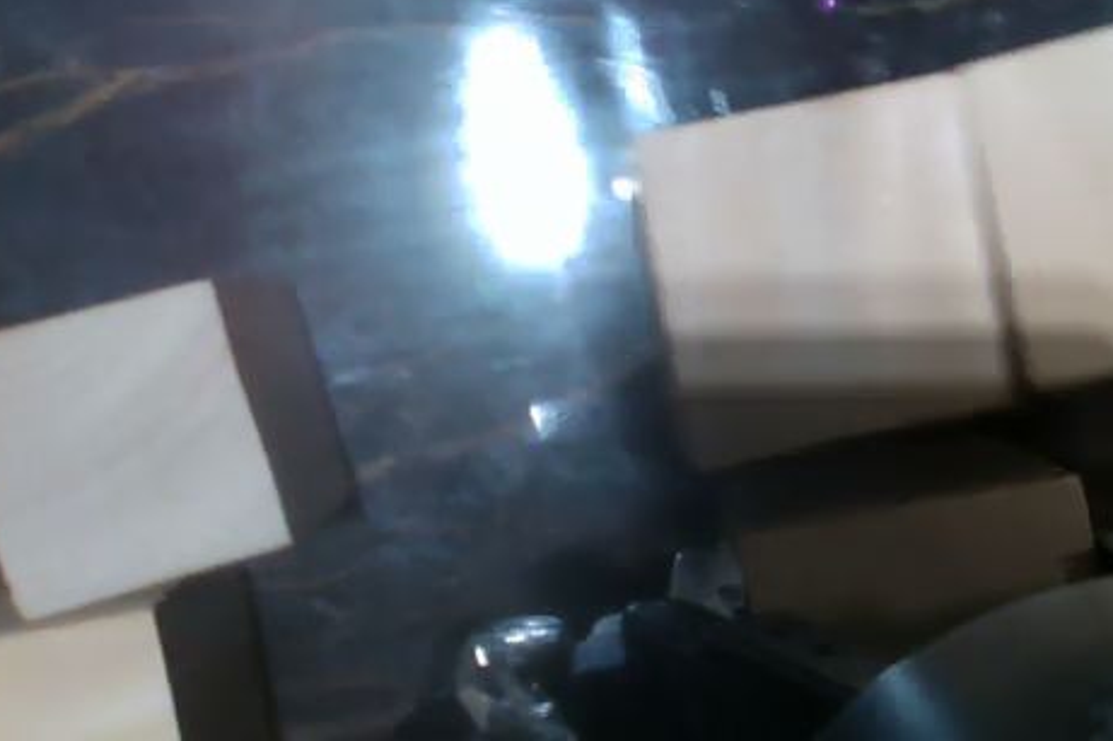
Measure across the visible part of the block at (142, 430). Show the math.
True size ~ 4.8 cm
Edge pixels: (105, 304), (185, 575)
Size in the image = sqrt((185 - 105)**2 + (575 - 304)**2) = 283 px
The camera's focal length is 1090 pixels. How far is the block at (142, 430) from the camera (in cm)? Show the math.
Depth = focal length * true size / size in the image = 1090 * 4.8 / 283 = 18.5 cm
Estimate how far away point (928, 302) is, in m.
0.191
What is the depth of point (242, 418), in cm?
18.8
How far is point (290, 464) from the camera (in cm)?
20.1
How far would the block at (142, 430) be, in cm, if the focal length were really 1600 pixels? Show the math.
Depth = focal length * true size / size in the image = 1600 * 4.8 / 283 = 27.1 cm
